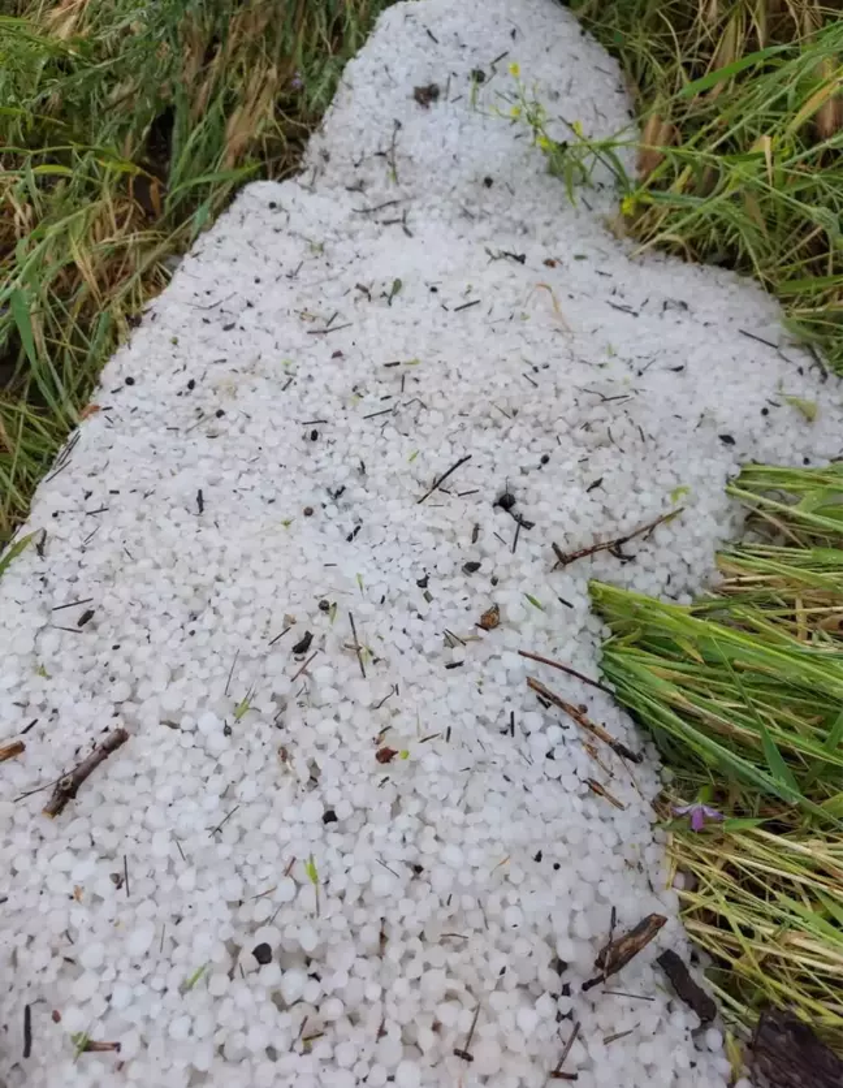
the fallen bark piece near [82, 772] - width - 10 millimetres
line length the small weed sprout near [569, 149] to the thin stick near [612, 543] - 321 millimetres
larger physical object the fallen bark piece near [82, 772] or the thin stick near [612, 543] - the thin stick
nearer of the thin stick near [612, 543] and the small weed sprout near [569, 149] - the thin stick
the fallen bark piece near [82, 772] camera depth - 582 millimetres
